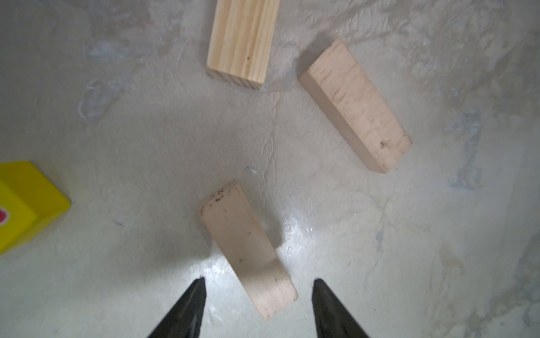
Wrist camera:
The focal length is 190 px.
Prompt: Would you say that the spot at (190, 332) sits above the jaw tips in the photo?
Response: nope

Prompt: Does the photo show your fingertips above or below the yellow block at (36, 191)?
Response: below

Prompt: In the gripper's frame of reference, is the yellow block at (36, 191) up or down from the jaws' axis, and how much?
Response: up: 3.8 cm

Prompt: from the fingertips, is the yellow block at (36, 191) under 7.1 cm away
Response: nope

